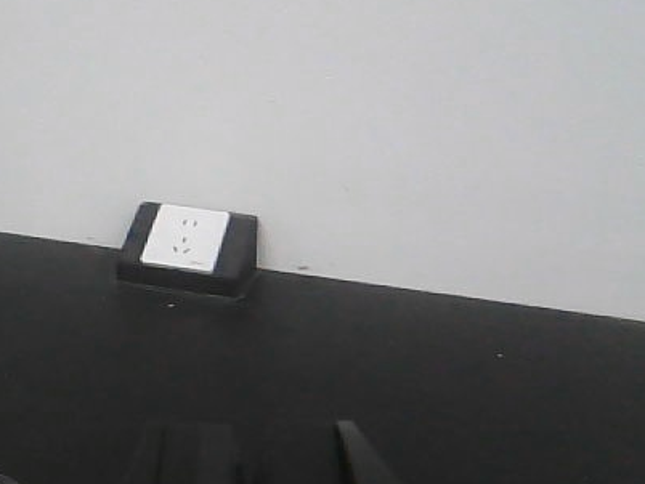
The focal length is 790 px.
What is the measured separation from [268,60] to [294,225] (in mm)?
190

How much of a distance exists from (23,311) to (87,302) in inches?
2.64

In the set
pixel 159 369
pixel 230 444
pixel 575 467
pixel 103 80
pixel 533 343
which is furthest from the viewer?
pixel 103 80

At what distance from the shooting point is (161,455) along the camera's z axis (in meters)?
0.103

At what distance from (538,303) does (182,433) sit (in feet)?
2.762

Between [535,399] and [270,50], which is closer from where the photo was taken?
[535,399]

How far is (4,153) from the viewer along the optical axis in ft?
3.081

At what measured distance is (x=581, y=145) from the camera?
33.01 inches

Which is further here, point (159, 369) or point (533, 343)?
point (533, 343)

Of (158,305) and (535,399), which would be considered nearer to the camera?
(535,399)

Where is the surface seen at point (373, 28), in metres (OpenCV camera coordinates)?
(0.051, -0.218, 0.823)

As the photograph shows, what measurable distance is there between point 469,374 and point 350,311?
6.06 inches

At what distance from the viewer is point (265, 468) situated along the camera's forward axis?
0.102 metres

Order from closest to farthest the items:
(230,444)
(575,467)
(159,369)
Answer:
(230,444)
(575,467)
(159,369)

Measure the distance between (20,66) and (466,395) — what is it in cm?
61.0

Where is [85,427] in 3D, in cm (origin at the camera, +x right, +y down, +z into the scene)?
(-19.0, 15.0, 62.1)

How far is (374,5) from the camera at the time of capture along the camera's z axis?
815 mm

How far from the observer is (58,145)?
92.4 cm

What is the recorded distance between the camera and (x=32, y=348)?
72.5 cm

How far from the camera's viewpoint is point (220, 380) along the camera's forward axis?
70.2cm

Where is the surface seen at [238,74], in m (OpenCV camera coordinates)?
(-0.091, -0.182, 0.861)

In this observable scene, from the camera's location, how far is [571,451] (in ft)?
2.151

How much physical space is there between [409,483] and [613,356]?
0.317m
